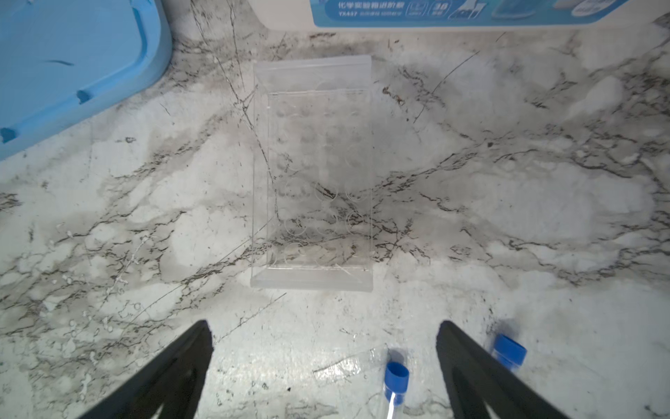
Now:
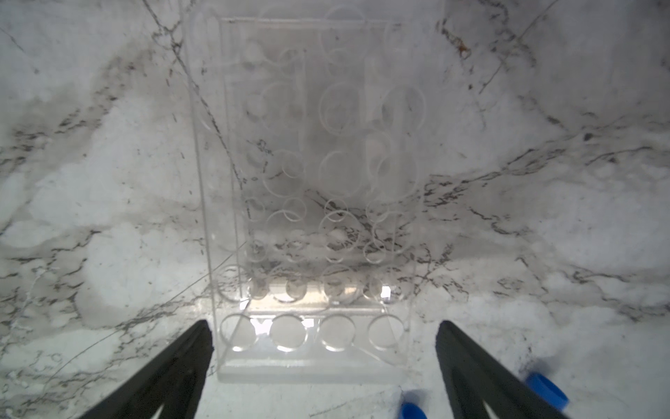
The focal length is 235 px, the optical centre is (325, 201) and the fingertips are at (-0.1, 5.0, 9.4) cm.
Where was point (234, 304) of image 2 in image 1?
[261, 263]
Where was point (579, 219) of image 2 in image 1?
[500, 199]
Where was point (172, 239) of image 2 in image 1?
[227, 216]
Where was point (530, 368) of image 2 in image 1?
[496, 330]
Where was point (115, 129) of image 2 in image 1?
[206, 150]
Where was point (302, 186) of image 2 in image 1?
[309, 180]
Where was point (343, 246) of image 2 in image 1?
[336, 220]
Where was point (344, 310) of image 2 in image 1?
[338, 267]
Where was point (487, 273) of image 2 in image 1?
[441, 241]
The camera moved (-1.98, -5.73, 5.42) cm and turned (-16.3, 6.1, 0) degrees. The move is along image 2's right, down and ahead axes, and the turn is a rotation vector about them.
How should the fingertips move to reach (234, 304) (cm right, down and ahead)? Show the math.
Same point in image 1: (261, 263)
Lens distortion: small
With the camera's turn undone = (261, 263) rotated by (16.3, -6.1, 0) degrees = (236, 196)
Parallax in y = 196 − 304 = -108 px
Pixels from centre = 196 − 201 = -5 px
Depth = (focal length × move down − pixels from centre × move ahead) ÷ parallax = (235 × (-5.73) − (-5) × 5.42) ÷ (-108) = (-1346.55 − (-27.1)) ÷ (-108) = -1319.45 ÷ (-108) = 12.2 cm
Right of the camera ≈ -4.7 cm
Down from the camera ≈ 5.0 cm
From the fingertips = (right, down, depth) − fingertips = (-4.7, 5.0, 12.2) − (-0.1, 5.0, 9.4) = (-4.6, 0.0, 2.8) cm
Would closing now pinch that exact spot? no
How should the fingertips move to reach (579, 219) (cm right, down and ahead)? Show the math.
Same point in image 1: (500, 199)
Lens distortion: small
With the camera's turn undone = (500, 199) rotated by (16.3, -6.1, 0) degrees = (470, 133)
Parallax in x = 470 − 579 = -109 px
Pixels from centre = 470 − 325 = 145 px
Depth = (focal length × move right − pixels from centre × move ahead) ÷ parallax = (235 × (-1.98) − 145 × 5.42) ÷ (-109) = (-465.3 − 785.9) ÷ (-109) = -1251.2 ÷ (-109) = 11.5 cm
Right of the camera = (x − centre x) × depth ÷ focal length = (579 − 325) × 11.5 ÷ 235 = 12.4 cm
Down from the camera = (y − centre y) × depth ÷ focal length = (219 − 201) × 11.5 ÷ 235 = 0.9 cm
From the fingertips = (right, down, depth) − fingertips = (12.4, 0.9, 11.5) − (-0.1, 5.0, 9.4) = (12.5, -4.1, 2.1) cm
Would closing now pinch that exact spot? no
